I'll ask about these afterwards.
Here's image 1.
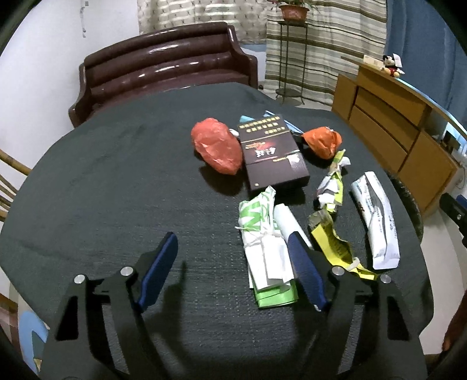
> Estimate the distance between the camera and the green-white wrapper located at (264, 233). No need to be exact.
About 12 centimeters
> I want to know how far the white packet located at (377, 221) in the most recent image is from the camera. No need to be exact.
About 12 centimeters
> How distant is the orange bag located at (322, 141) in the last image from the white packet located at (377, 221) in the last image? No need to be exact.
About 10 centimeters
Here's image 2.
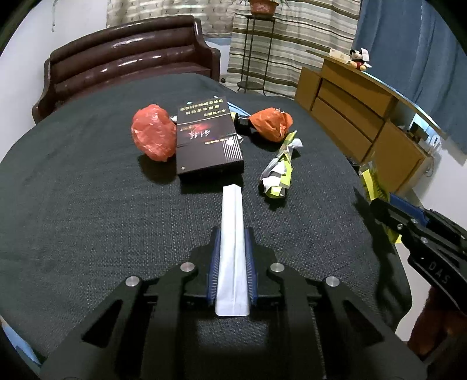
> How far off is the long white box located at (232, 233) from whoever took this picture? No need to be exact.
About 11 centimeters
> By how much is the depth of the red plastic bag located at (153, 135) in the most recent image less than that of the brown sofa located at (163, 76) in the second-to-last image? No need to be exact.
134 centimeters
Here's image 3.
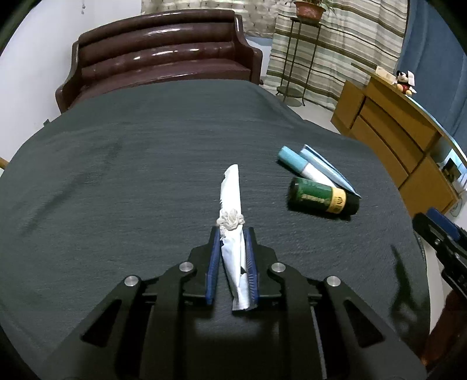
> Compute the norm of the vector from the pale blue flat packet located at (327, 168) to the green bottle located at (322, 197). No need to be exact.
About 5 centimeters
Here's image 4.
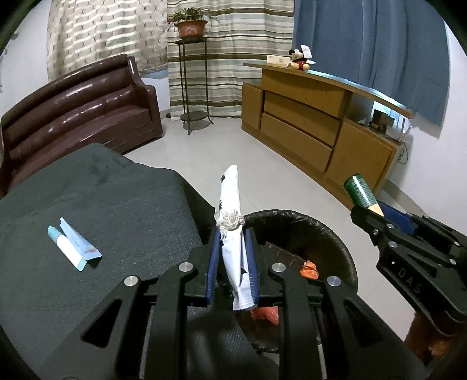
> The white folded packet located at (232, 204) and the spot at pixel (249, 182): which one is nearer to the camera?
The white folded packet located at (232, 204)
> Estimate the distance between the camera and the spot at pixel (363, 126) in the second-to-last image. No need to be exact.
About 104 centimeters
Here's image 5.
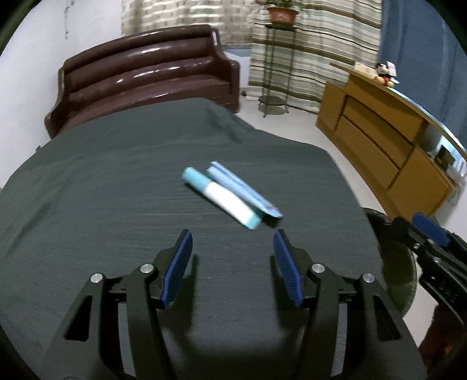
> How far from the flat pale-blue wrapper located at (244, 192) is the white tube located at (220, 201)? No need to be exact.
About 2 centimeters
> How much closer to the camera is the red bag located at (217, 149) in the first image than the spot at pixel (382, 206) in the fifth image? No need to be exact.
70 centimeters
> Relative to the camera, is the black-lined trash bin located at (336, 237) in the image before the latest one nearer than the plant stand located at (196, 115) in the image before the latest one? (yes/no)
Yes
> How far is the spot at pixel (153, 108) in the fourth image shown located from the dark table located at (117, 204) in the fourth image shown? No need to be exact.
About 148 centimeters
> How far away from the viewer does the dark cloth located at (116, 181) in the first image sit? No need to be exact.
About 19 centimeters
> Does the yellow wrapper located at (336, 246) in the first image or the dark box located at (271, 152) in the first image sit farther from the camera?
The dark box
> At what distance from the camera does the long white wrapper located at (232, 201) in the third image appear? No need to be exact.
About 14 centimeters
